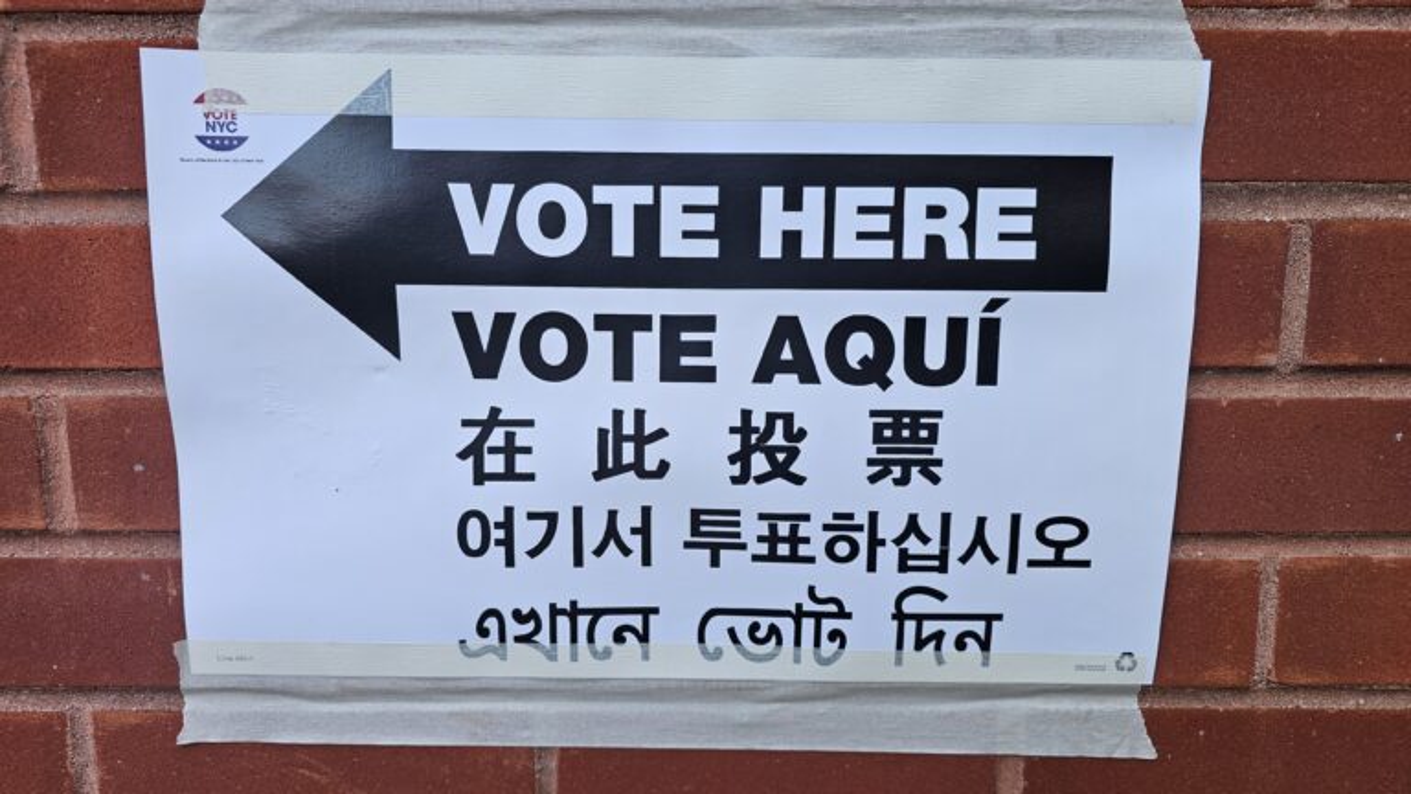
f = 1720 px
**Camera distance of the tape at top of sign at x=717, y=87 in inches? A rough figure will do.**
27 inches.

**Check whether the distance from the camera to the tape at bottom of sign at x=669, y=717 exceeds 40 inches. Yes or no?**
No.

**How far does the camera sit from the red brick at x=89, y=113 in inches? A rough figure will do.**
28 inches.

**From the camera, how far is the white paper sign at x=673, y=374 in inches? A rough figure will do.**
28 inches.

